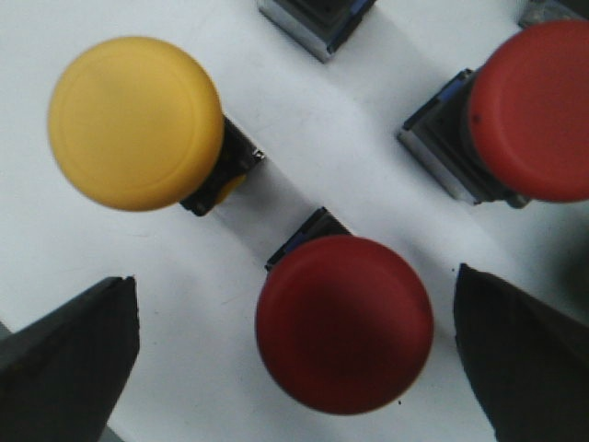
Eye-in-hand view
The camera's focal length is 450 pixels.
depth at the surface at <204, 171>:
99 mm
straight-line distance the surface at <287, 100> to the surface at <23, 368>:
128 mm
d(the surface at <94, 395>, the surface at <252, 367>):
98 mm
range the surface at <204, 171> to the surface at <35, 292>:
118 mm
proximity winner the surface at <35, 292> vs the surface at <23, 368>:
The surface at <23, 368>
